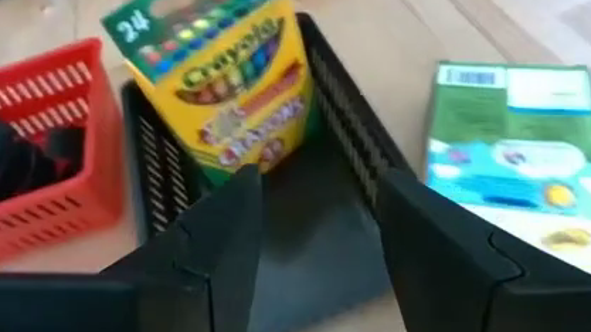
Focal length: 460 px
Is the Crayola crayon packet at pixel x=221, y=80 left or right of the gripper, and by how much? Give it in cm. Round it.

3 centimetres to the left

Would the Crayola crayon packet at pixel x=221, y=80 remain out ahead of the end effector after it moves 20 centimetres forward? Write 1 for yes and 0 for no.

0

